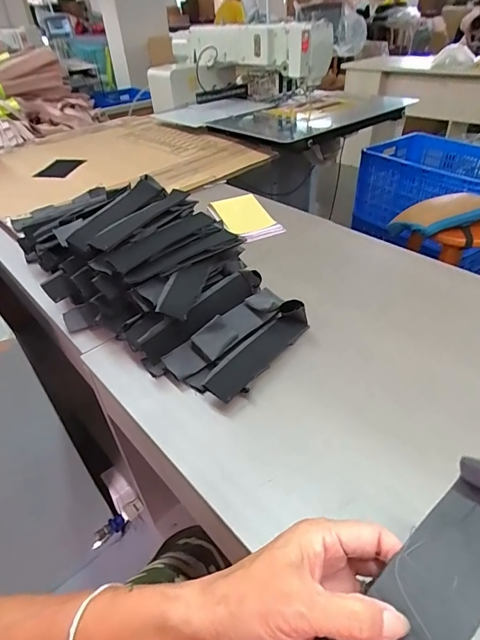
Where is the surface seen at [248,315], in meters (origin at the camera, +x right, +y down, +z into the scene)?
(0.012, -0.007, 0.561)

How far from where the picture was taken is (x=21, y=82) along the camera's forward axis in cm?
162.1

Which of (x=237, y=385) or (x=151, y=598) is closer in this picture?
(x=151, y=598)

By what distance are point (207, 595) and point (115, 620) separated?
0.060 m

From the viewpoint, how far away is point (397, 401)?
57.1 centimetres

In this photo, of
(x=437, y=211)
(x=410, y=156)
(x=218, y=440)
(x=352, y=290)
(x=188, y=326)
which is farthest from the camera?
(x=410, y=156)

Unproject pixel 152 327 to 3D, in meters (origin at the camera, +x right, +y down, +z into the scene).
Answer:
(-0.119, 0.010, 0.523)

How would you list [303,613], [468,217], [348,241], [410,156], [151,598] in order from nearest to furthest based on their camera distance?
[303,613], [151,598], [348,241], [468,217], [410,156]

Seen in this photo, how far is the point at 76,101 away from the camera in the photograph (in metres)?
1.721

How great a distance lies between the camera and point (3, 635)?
23.4cm

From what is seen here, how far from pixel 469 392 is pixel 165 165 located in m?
0.992

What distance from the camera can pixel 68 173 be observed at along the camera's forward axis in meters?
1.147

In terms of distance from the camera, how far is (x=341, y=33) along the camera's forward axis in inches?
56.02

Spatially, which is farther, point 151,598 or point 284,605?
point 151,598

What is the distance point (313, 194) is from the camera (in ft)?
6.465

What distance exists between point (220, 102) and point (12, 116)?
0.865 m

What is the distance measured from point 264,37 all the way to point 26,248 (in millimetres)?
1011

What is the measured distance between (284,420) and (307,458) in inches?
2.35

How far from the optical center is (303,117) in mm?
1421

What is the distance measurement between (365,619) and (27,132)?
74.69 inches

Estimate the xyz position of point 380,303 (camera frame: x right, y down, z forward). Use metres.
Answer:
(0.238, -0.028, 0.653)

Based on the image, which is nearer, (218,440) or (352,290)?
(218,440)

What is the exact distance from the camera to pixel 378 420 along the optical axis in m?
0.561
